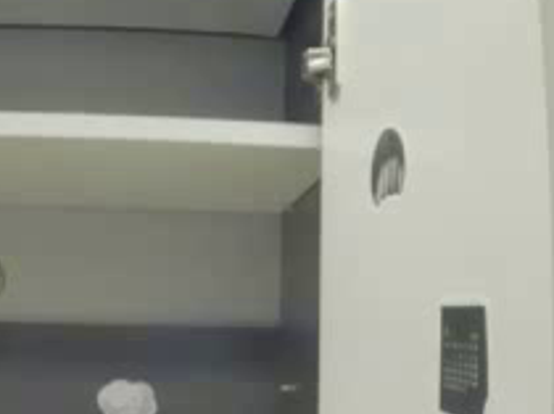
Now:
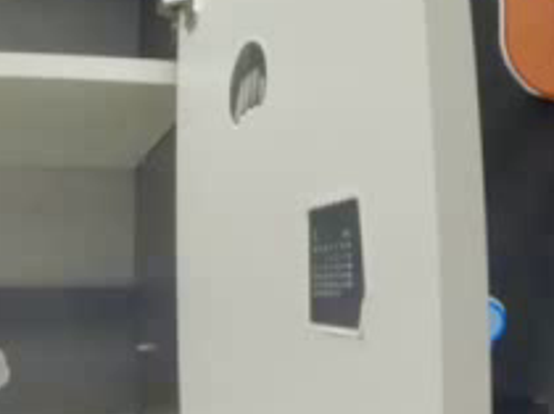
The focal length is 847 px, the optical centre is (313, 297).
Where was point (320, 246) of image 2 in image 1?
[450, 343]
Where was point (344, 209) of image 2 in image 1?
[472, 313]
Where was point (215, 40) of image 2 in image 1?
[356, 112]
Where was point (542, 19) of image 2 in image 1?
out of view
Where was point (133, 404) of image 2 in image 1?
out of view
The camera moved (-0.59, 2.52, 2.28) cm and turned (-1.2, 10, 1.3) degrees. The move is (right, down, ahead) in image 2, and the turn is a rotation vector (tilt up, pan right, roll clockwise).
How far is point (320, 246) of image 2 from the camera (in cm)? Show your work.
Same point in image 1: (450, 343)
Lens distortion: too large to triangulate
Depth ≈ 26.3 cm
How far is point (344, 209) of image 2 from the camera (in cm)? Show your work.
Same point in image 1: (472, 313)
Lens distortion: too large to triangulate
Depth ≈ 24.6 cm
